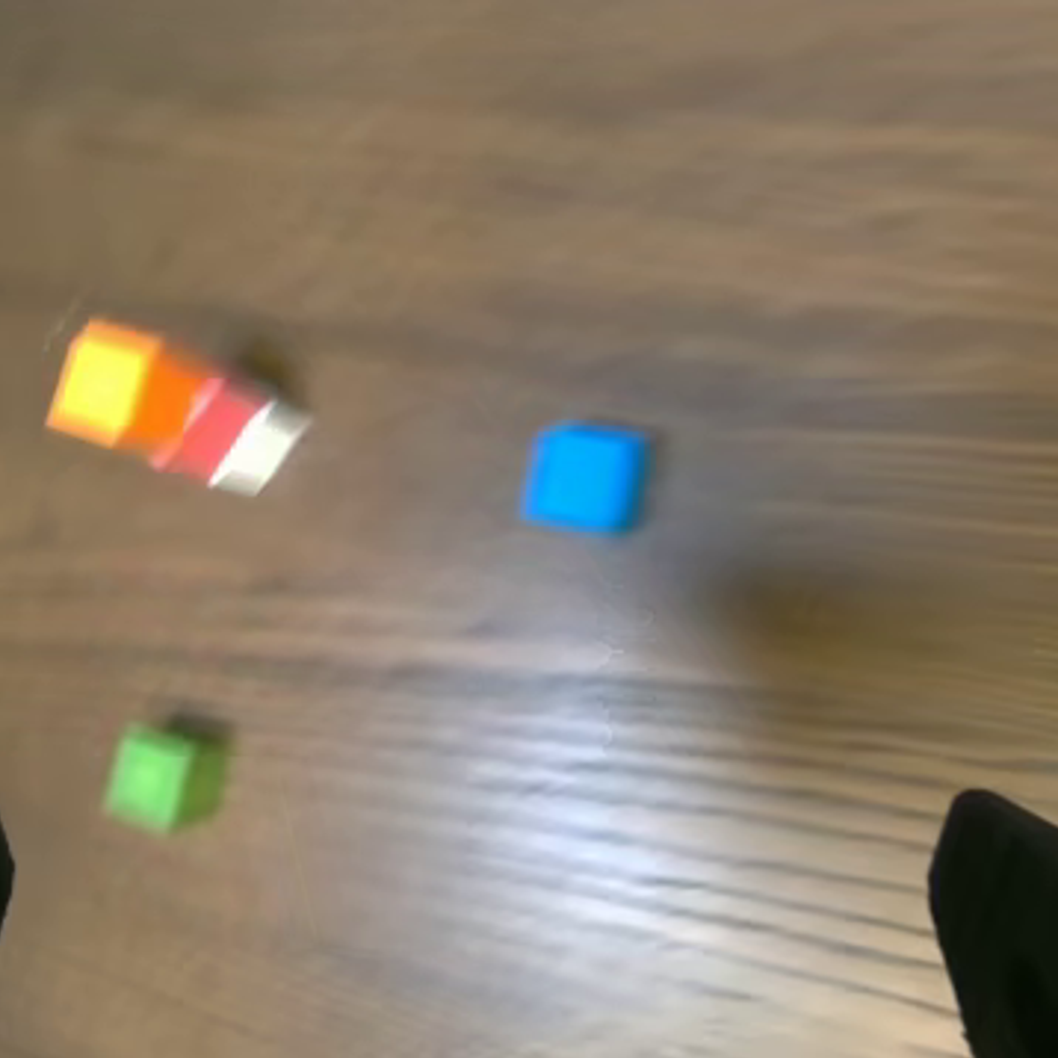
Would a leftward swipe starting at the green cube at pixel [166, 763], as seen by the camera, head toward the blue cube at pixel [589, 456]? no
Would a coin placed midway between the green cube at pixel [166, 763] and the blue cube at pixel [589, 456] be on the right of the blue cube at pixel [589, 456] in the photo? no
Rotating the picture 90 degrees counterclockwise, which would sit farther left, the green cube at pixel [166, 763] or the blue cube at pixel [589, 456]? the blue cube
